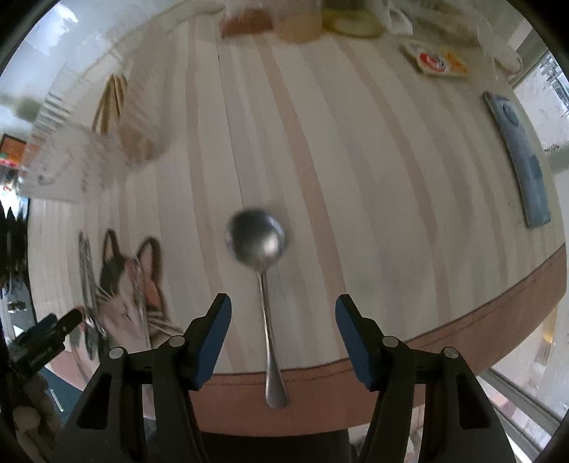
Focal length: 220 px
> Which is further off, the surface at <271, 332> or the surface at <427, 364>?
The surface at <271, 332>
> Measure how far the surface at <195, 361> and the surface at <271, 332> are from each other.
Approximately 9.1 centimetres
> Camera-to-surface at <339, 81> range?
Approximately 15.1 centimetres
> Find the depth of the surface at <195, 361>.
Approximately 6.6 centimetres
